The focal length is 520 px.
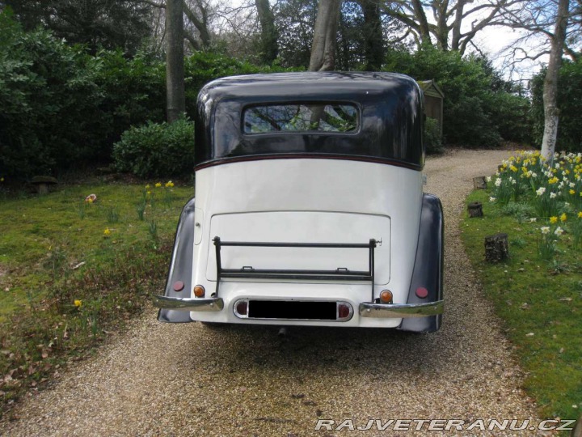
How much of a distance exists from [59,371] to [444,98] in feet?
63.4

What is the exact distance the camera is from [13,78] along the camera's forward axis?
26.7 ft

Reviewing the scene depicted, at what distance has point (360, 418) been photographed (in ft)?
10.4

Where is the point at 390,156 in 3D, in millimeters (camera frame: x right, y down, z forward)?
(729, -455, 3811)

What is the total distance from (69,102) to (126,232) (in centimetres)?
382

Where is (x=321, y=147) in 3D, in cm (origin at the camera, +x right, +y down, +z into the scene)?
(22, -51, 376)

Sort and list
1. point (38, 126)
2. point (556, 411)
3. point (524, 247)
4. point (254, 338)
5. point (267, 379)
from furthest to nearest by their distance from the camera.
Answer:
point (38, 126), point (524, 247), point (254, 338), point (267, 379), point (556, 411)

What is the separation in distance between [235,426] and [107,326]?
2.14 m

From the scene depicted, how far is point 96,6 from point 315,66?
819cm

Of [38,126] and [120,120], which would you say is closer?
[38,126]

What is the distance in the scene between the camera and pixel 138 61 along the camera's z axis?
1167 cm

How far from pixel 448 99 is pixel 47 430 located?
19.9 meters

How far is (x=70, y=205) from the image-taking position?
824 cm

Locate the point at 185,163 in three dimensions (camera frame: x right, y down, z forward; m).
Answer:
(-2.10, -1.10, 10.32)

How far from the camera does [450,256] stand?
6383 mm

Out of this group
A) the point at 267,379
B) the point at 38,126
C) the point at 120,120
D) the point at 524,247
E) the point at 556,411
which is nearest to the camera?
the point at 556,411

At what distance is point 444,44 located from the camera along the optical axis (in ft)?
93.1

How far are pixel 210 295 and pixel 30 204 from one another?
582cm

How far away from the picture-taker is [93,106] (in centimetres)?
1016

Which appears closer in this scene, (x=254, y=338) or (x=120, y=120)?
(x=254, y=338)

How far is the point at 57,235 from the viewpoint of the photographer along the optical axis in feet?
22.5

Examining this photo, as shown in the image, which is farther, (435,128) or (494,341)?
(435,128)

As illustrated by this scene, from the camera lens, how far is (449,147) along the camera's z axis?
20141 mm
